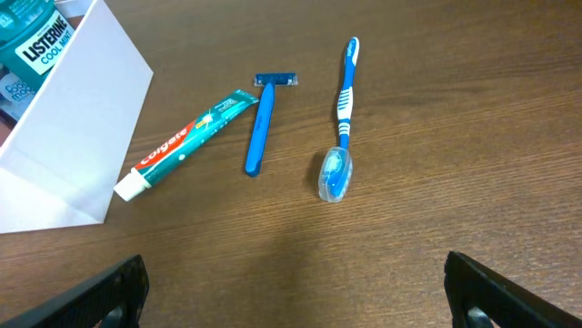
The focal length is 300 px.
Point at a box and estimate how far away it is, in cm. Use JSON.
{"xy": [64, 149], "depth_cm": 21.2}
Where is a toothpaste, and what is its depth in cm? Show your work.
Pixel: (156, 165)
Edges: (119, 195), (247, 93)
Size in the image = sqrt((247 - 119)^2 + (195 - 93)^2) = 164 px
Physical size: about 14.2 cm
Depth = focal length * physical size / size in the image = 300 * 14.2 / 164 = 26.0 cm
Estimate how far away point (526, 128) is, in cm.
22.2
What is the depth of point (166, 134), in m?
0.29
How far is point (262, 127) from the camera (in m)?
0.25
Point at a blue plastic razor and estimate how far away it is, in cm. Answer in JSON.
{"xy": [269, 80], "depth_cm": 29.3}
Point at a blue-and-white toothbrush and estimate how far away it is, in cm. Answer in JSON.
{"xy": [334, 176], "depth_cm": 20.6}
